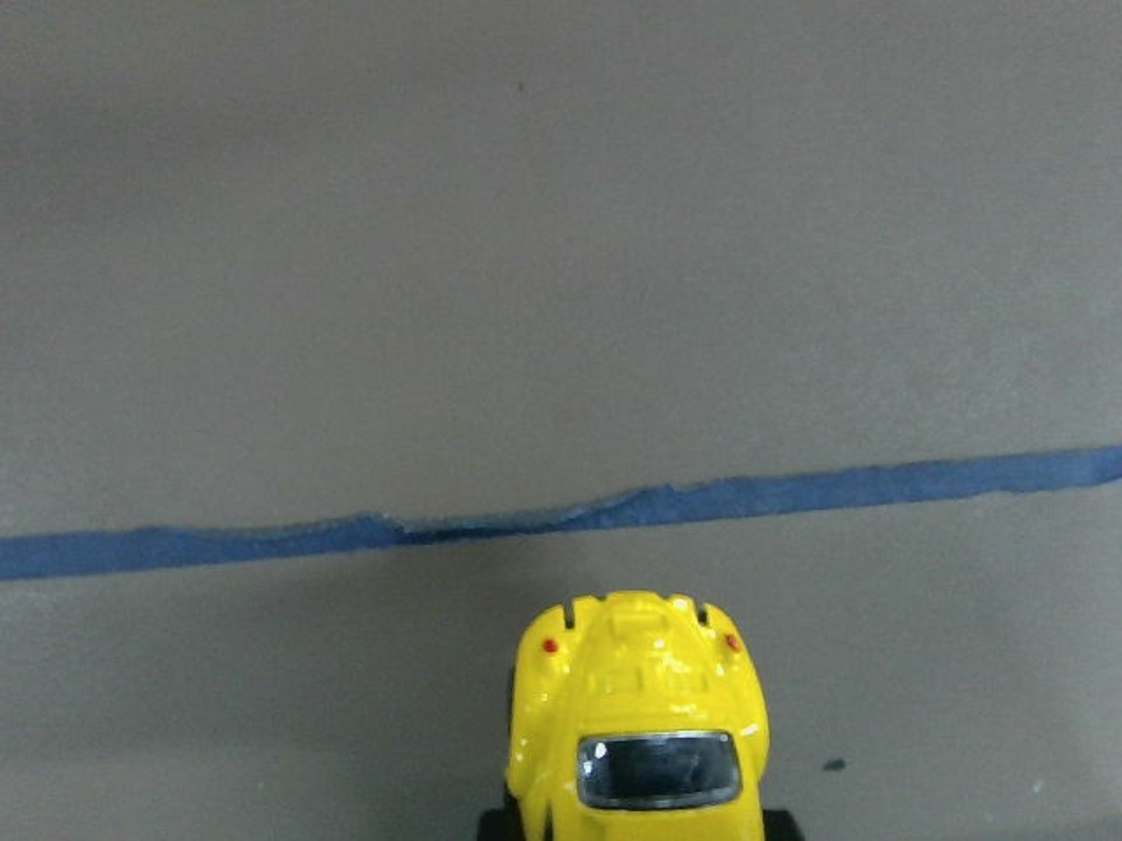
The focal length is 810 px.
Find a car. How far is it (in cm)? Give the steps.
Position in the image: (640, 734)
Edges: (511, 715), (766, 715)
Size in the image = 766 − 511 = 255 px
Actual size ≈ 4.2 cm
Depth = focal length × actual size / size in the image = 810 × 4.2 / 255 = 13.3 cm
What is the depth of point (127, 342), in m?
0.179
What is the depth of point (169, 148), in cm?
17.6
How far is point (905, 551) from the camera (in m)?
0.204
